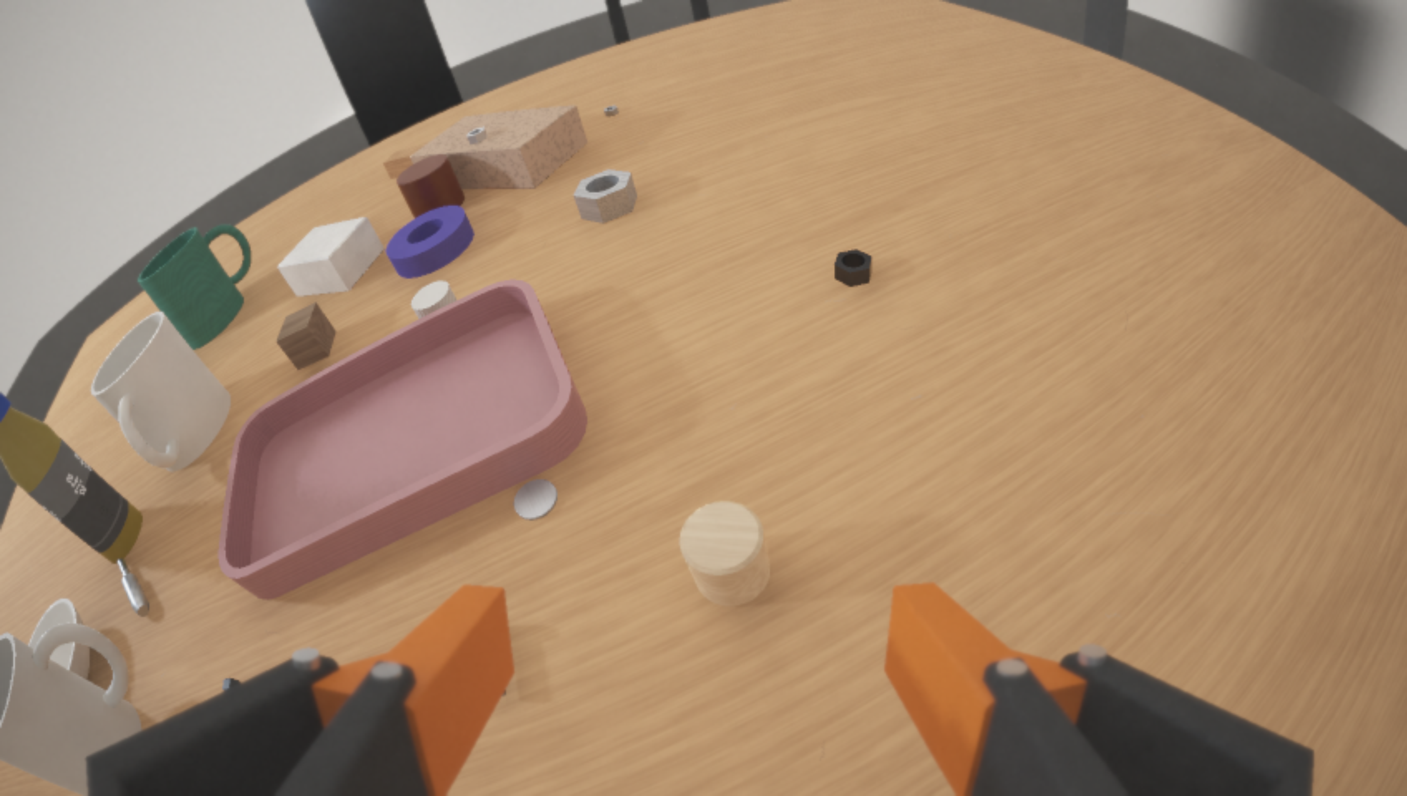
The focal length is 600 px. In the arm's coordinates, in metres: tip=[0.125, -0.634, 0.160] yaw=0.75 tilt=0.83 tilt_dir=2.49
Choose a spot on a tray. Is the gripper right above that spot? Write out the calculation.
Tray: at (397, 440)
Where the gripper would land if lowered straight down: (747, 719)
Gap right in the picture ≈ -0.180 m
Gap up in the picture ≈ 0.140 m
Picture right, in the arm's axes = (cos(yaw), sin(yaw)) = (cos(0.75), sin(0.75)) = (0.732, 0.682)
Picture up, in the arm's axes = (-sin(yaw), cos(yaw)) = (-0.682, 0.732)
Move = gap right × picture right + gap up × picture up = -0.180 × (0.732, 0.682) + 0.140 × (-0.682, 0.732) = (-0.227, -0.020) m
Target = tip + move = (0.125, -0.634) + (-0.227, -0.020) = (-0.102, -0.654) m
Distance to move = √((-0.227)² + (-0.020)²) = 0.228 m
Lined up (within 0.02 m)? 0.228 ≥ 0.02, so no
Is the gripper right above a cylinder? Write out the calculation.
Cylinder: at (725, 553)
Where the gripper would land if lowered straight down: (747, 719)
Gap right in the picture ≈ -0.002 m
Gap up in the picture ≈ 0.049 m
Picture right, in the arm's axes = (cos(yaw), sin(yaw)) = (cos(0.75), sin(0.75)) = (0.732, 0.682)
Picture up, in the arm's axes = (-sin(yaw), cos(yaw)) = (-0.682, 0.732)
Move = gap right × picture right + gap up × picture up = -0.002 × (0.732, 0.682) + 0.049 × (-0.682, 0.732) = (-0.035, 0.035) m
Target = tip + move = (0.125, -0.634) + (-0.035, 0.035) = (0.090, -0.599) m
Distance to move = √((-0.035)² + 0.035²) = 0.049 m
Lined up (within 0.02 m)? 0.049 ≥ 0.02, so no
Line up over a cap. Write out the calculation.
Cap: at (432, 299)
Where the gripper would land if lowered straight down: (747, 719)
Gap right in the picture ≈ -0.181 m
Gap up in the picture ≈ 0.238 m
Picture right, in the arm's axes = (cos(yaw), sin(yaw)) = (cos(0.75), sin(0.75)) = (0.732, 0.682)
Picture up, in the arm's axes = (-sin(yaw), cos(yaw)) = (-0.682, 0.732)
Move = gap right × picture right + gap up × picture up = -0.181 × (0.732, 0.682) + 0.238 × (-0.682, 0.732) = (-0.295, 0.051) m
Target = tip + move = (0.125, -0.634) + (-0.295, 0.051) = (-0.170, -0.583) m
Distance to move = √((-0.295)² + 0.051²) = 0.299 m
Lined up already (within 0.02 m)? 0.299 ≥ 0.02, so no
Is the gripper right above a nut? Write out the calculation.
Nut: at (853, 274)
Where the gripper would land if lowered straight down: (747, 719)
Gap right in the picture ≈ 0.069 m
Gap up in the picture ≈ 0.212 m
Picture right, in the arm's axes = (cos(yaw), sin(yaw)) = (cos(0.75), sin(0.75)) = (0.732, 0.682)
Picture up, in the arm's axes = (-sin(yaw), cos(yaw)) = (-0.682, 0.732)
Move = gap right × picture right + gap up × picture up = 0.069 × (0.732, 0.682) + 0.212 × (-0.682, 0.732) = (-0.094, 0.202) m
Target = tip + move = (0.125, -0.634) + (-0.094, 0.202) = (0.031, -0.432) m
Distance to move = √((-0.094)² + 0.202²) = 0.223 m
Lined up (within 0.02 m)? 0.223 ≥ 0.02, so no
